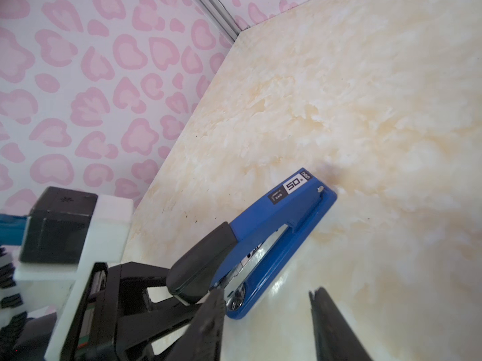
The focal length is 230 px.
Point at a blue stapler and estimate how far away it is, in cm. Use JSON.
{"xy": [237, 259], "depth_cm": 18.3}
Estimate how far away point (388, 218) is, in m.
0.168
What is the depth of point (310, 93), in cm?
29.5
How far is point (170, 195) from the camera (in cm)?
43.9
